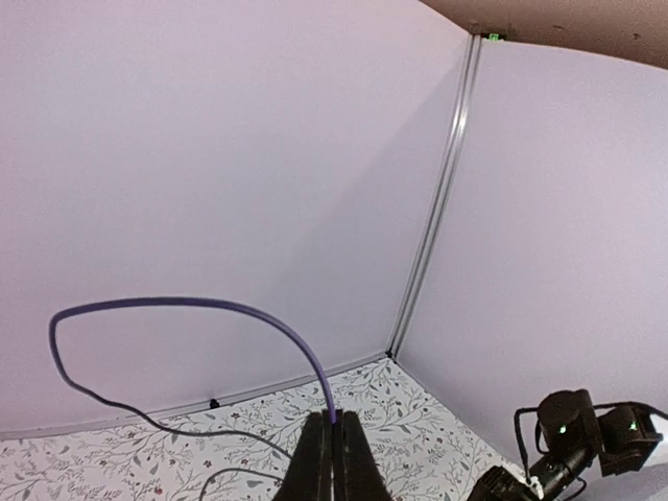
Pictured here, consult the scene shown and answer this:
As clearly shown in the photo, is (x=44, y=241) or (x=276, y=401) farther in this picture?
(x=276, y=401)

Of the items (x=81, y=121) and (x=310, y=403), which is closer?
(x=81, y=121)

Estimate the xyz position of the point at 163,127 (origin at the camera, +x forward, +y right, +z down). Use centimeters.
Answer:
(48.5, -25.6, -18.0)

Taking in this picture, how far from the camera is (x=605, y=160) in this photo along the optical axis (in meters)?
0.557

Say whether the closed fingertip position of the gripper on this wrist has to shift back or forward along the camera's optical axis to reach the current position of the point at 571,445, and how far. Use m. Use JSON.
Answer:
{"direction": "forward", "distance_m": 0.214}

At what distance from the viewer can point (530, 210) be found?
0.711 meters

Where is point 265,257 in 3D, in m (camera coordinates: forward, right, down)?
(0.688, -0.127, 0.023)

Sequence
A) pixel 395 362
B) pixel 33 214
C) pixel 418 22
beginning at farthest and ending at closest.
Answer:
pixel 395 362 → pixel 418 22 → pixel 33 214

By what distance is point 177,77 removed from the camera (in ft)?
1.526

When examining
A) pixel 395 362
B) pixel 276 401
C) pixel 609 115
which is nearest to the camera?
pixel 609 115

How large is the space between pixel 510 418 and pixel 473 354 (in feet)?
0.657

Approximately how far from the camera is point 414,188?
853 millimetres

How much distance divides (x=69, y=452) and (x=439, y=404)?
892 millimetres

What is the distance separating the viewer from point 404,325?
1.033 m

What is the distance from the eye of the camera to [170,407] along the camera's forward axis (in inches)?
27.24

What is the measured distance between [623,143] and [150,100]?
85.3cm

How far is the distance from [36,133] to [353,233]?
2.130 ft

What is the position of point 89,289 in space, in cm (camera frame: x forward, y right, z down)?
(50.7, -41.0, 7.5)

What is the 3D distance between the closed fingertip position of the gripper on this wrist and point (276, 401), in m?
0.775

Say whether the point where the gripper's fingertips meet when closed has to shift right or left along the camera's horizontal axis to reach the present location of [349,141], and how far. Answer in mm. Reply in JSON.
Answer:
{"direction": "right", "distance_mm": 37}

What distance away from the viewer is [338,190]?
2.376 ft

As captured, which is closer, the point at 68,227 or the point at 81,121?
the point at 81,121

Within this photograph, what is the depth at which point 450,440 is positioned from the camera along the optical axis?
739 mm

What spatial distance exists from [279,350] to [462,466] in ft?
1.690

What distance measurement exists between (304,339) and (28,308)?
612mm

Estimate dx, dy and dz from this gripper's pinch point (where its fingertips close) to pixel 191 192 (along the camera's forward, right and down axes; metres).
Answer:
(0.460, -0.230, -0.139)

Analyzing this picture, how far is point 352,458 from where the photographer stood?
69mm
